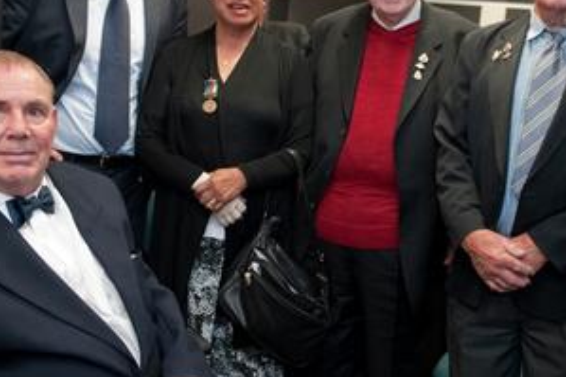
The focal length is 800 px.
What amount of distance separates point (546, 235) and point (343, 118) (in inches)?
27.3

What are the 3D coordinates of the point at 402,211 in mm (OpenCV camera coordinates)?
(343, 64, 2289)

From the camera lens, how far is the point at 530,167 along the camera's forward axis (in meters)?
2.02

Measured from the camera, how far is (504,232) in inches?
81.4

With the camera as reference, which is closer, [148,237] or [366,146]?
[366,146]

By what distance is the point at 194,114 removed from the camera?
2.48 metres

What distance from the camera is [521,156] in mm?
2035

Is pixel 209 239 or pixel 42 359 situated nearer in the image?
pixel 42 359

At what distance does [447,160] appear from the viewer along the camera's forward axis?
7.09ft

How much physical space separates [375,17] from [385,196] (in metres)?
0.55

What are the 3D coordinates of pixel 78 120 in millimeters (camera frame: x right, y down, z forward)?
(-625, -210, 2477)

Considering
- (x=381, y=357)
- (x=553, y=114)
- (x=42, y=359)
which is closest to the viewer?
(x=42, y=359)

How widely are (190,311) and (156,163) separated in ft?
1.55

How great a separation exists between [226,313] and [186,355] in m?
0.54

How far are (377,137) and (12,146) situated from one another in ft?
3.44

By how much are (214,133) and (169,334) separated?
800 millimetres

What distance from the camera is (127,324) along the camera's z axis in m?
1.75

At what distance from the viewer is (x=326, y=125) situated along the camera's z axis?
237 cm

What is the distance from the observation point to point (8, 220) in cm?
164

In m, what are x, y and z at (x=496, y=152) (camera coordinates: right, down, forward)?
(0.56, -0.09, 2.05)

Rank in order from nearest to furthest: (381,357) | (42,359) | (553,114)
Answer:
1. (42,359)
2. (553,114)
3. (381,357)

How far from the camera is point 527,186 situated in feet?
6.59

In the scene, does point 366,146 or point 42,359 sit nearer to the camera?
point 42,359
